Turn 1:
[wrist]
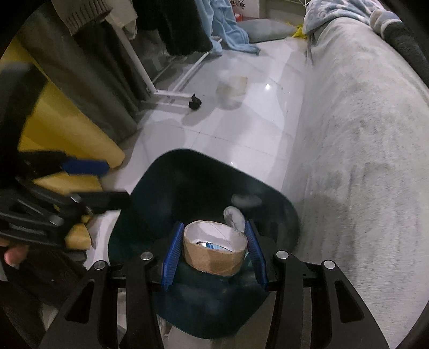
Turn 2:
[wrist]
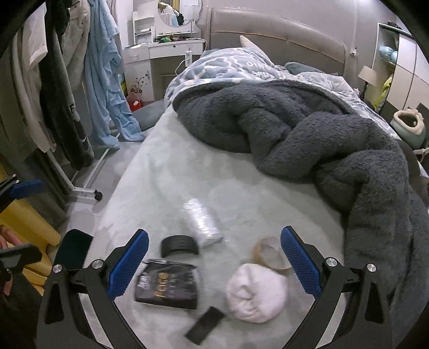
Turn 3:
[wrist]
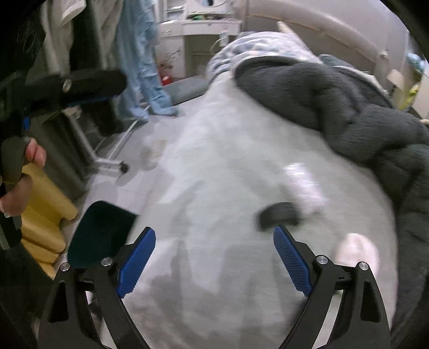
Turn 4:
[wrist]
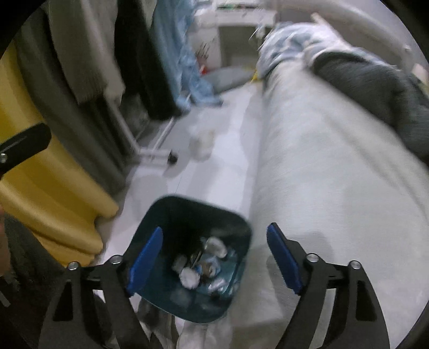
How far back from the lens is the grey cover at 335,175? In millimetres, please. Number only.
160

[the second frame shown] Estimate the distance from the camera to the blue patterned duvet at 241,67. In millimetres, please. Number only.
658

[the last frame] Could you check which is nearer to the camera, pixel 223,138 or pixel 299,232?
pixel 299,232

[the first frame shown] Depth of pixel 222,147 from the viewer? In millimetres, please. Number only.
539

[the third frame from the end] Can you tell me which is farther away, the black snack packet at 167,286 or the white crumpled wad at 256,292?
black snack packet

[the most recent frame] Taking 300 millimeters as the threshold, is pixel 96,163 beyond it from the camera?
Yes

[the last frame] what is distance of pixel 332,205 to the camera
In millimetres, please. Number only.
142

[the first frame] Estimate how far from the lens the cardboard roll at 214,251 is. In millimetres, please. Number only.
83

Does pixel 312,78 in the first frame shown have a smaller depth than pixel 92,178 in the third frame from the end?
Yes

